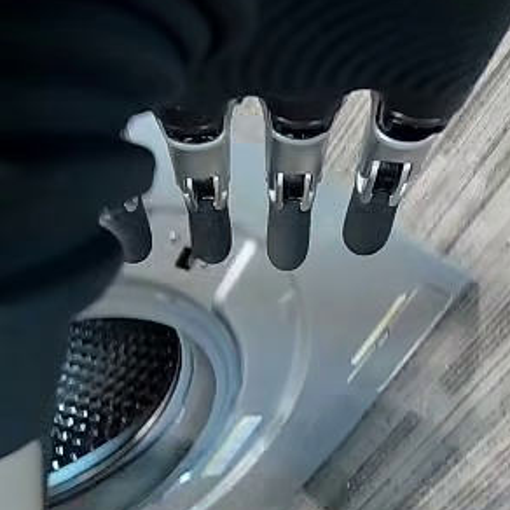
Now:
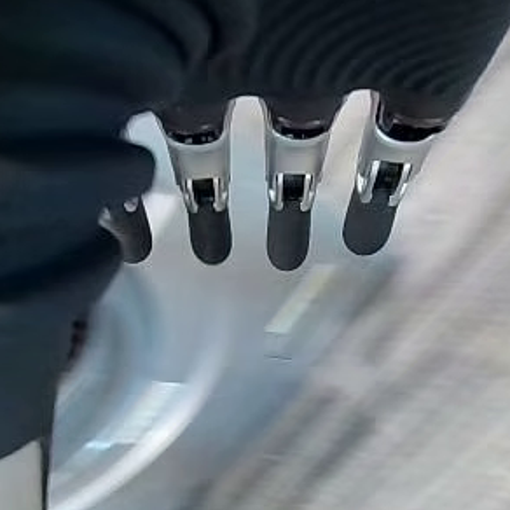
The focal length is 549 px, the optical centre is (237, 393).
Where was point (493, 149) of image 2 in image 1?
out of view
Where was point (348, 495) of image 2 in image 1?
out of view
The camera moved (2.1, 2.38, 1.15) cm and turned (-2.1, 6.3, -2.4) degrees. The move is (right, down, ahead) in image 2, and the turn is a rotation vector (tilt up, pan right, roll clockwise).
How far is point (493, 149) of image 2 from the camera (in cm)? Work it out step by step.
Same point in image 1: out of view, so can't triangulate
Depth by eye ~ 62.4 cm
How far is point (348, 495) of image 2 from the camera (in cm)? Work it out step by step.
Same point in image 1: out of view, so can't triangulate
Depth by eye ~ 72.5 cm
